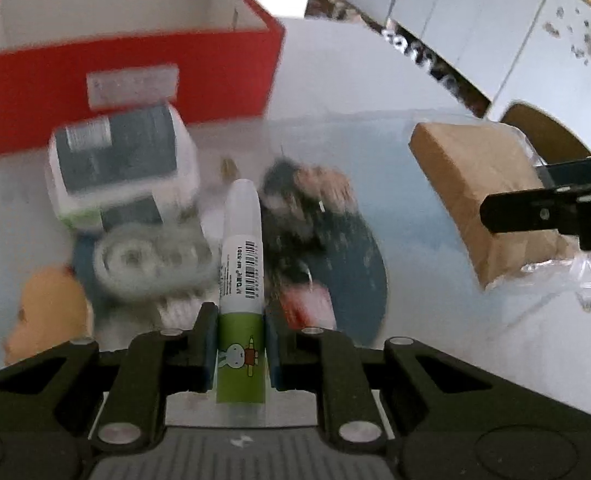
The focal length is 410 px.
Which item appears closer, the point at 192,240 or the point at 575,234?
the point at 575,234

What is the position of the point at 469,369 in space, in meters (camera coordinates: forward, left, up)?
(0.083, -0.040, -0.029)

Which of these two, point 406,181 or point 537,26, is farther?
point 537,26

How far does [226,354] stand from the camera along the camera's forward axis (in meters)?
0.136

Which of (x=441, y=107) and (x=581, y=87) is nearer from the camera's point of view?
(x=441, y=107)

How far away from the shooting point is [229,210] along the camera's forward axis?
178mm

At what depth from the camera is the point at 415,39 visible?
2.436m

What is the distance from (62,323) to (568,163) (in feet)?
1.047

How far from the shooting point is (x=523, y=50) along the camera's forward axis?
5.625 ft

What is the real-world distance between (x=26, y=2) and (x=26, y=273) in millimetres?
347

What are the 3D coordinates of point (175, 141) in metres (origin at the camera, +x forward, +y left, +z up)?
(0.301, 0.092, 0.076)

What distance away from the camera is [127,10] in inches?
16.94

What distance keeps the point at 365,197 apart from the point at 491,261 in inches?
8.23

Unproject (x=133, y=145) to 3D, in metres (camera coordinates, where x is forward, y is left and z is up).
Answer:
(0.283, 0.119, 0.070)

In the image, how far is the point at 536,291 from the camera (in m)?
0.374

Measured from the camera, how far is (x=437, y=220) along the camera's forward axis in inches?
15.62

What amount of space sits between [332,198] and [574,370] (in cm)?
30.2

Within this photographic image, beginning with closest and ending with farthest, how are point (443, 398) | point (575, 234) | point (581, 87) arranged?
1. point (443, 398)
2. point (575, 234)
3. point (581, 87)

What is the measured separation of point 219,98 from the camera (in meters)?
0.373

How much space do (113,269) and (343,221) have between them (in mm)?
200

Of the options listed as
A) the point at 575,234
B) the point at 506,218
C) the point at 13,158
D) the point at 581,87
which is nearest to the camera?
the point at 575,234

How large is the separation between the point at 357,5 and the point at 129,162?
2.991 m

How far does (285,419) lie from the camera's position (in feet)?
0.798
